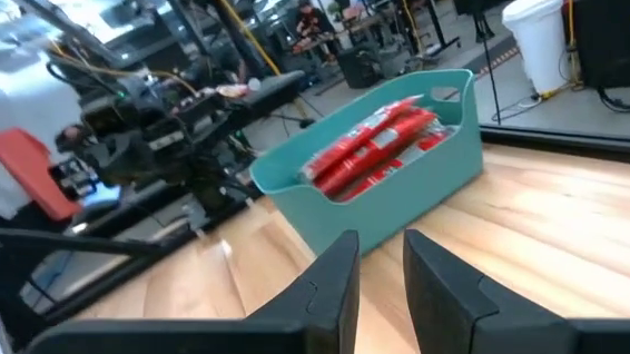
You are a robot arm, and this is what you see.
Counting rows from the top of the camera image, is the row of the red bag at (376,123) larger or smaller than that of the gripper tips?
smaller
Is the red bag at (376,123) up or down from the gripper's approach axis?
down
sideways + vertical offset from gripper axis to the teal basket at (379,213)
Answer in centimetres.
1.9 centimetres to the right, 11.3 centimetres down
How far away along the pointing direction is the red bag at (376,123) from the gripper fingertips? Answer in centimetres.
approximately 34.2 centimetres
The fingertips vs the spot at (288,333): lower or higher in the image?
higher
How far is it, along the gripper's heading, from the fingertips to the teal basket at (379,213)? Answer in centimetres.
approximately 25.5 centimetres
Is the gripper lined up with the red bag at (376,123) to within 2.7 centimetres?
no
